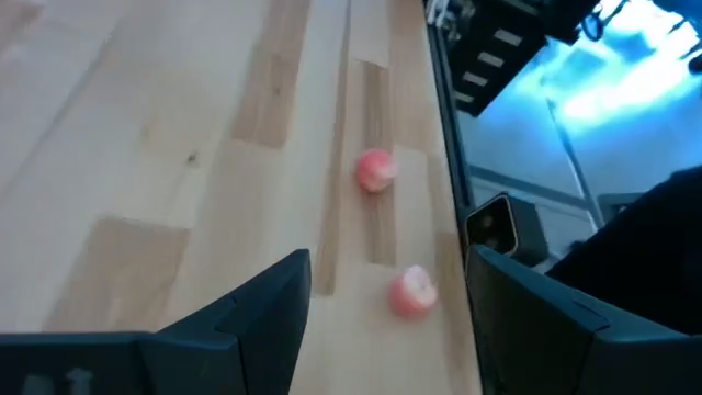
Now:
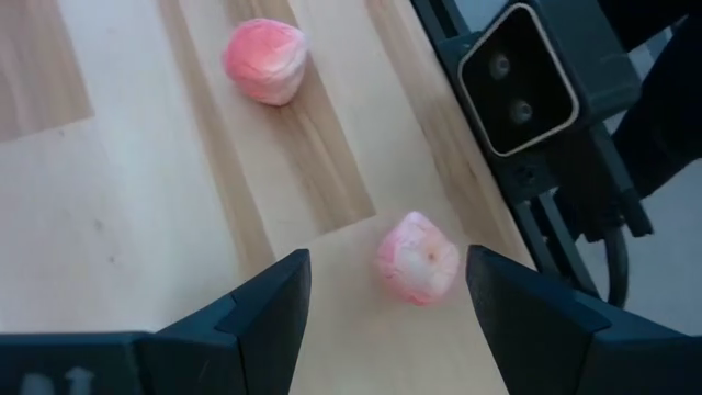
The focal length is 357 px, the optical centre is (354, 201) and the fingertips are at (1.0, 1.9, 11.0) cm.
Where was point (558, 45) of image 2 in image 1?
[515, 219]
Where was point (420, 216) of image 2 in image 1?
[423, 268]
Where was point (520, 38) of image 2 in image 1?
[498, 211]
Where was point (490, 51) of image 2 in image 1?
[484, 214]
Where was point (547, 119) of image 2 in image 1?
[503, 249]
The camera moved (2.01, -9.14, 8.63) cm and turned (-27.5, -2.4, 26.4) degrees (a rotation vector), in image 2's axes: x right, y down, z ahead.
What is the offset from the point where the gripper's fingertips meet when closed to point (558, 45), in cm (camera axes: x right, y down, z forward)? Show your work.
Same point in image 1: (515, 219)
Lens distortion: small
Corrected for the turn = (515, 219) rotated by (27.5, 2.4, -26.4) degrees = (506, -54)
Disparity in y = -54 - 45 = -99 px
Pixels from centre = -54 - 201 = -255 px
Depth = (focal length * move down - pixels from centre * move ahead) / disparity = (357 * (-9.14) - (-255) * 8.63) / (-99) = (-3262.98 - (-2200.65)) / (-99) = -1062.33 / (-99) = 10.7 cm
Right of the camera = (x - centre x) * depth / focal length = (558 - 354) * 10.7 / 357 = 6.1 cm
Down from the camera = (y - centre y) * depth / focal length = (45 - 201) * 10.7 / 357 = -4.7 cm
Offset = (right, down, depth) - fingertips = (6.1, -4.7, 10.7) - (1.0, 1.9, 11.0) = (5.1, -6.6, -0.3) cm
Would closing now pinch that exact spot? no
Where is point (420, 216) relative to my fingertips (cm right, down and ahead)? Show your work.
Same point in image 1: (423, 268)
Lens distortion: small
Corrected for the turn = (423, 268) rotated by (27.5, 2.4, -26.4) degrees = (425, 54)
Disparity in y = 54 - 216 = -162 px
Pixels from centre = 54 - 201 = -147 px
Depth = (focal length * move down - pixels from centre * move ahead) / disparity = (357 * (-9.14) - (-147) * 8.63) / (-162) = (-3262.98 - (-1268.61)) / (-162) = -1994.37 / (-162) = 12.3 cm
Right of the camera = (x - centre x) * depth / focal length = (420 - 354) * 12.3 / 357 = 2.3 cm
Down from the camera = (y - centre y) * depth / focal length = (216 - 201) * 12.3 / 357 = 0.5 cm
Offset = (right, down, depth) - fingertips = (2.3, 0.5, 12.3) - (1.0, 1.9, 11.0) = (1.3, -1.4, 1.3) cm
Would closing now pinch that exact spot? no
